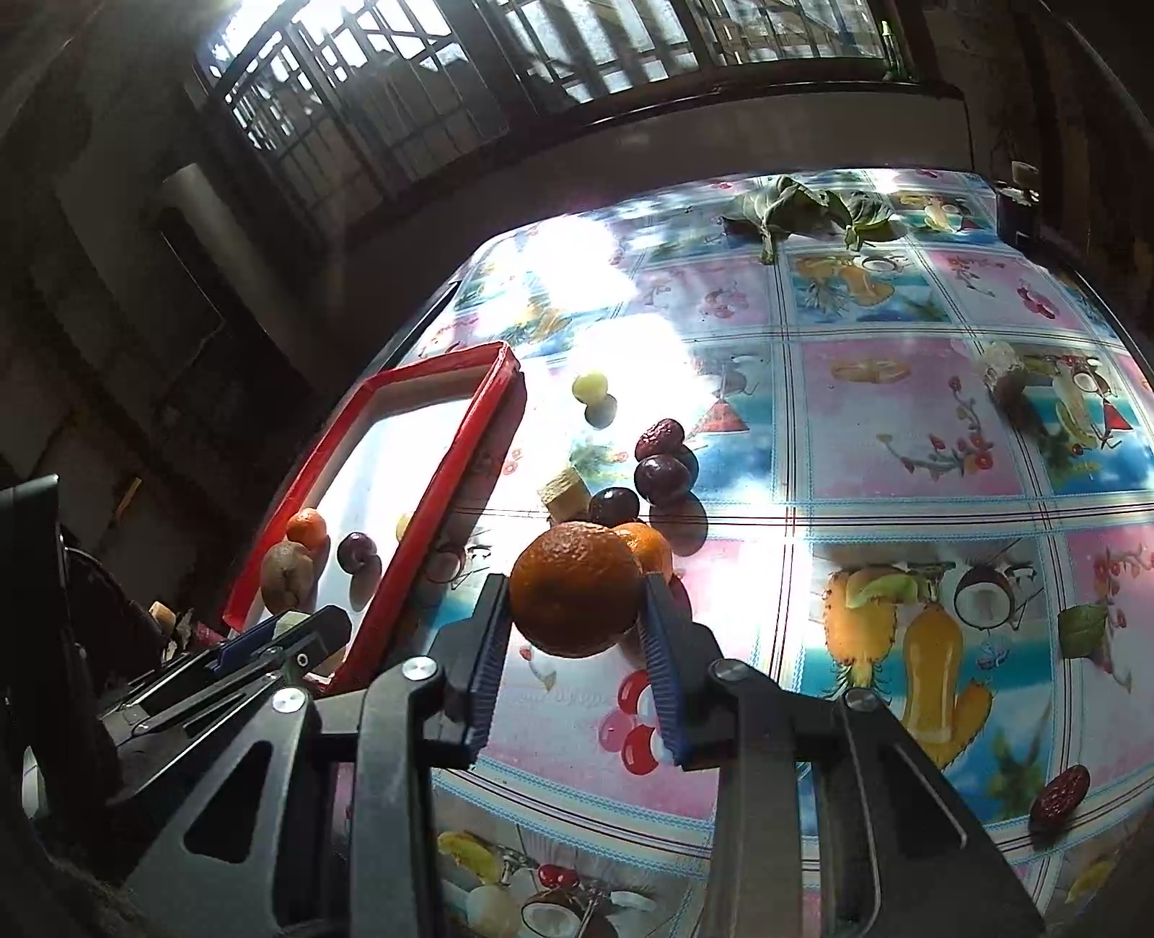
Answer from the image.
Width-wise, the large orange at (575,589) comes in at 3 centimetres.
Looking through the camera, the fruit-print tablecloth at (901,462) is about 18 centimetres away.
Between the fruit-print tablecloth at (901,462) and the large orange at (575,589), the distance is 18 centimetres.
